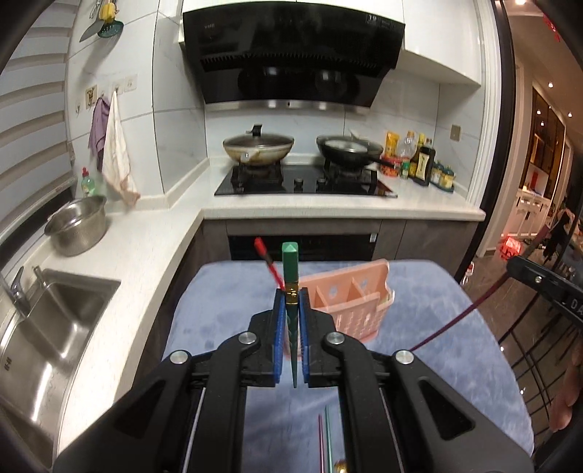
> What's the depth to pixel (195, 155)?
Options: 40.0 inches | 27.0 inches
40.0 inches
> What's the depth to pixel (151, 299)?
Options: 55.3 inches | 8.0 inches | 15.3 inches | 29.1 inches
15.3 inches
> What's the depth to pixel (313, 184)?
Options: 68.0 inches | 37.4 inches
37.4 inches
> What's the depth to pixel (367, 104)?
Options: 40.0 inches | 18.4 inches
40.0 inches
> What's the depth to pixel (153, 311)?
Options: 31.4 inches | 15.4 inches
15.4 inches
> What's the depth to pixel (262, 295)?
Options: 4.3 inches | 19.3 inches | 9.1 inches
19.3 inches
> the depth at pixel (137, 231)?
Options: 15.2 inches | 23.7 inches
23.7 inches
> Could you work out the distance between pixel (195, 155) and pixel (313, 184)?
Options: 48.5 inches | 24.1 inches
24.1 inches
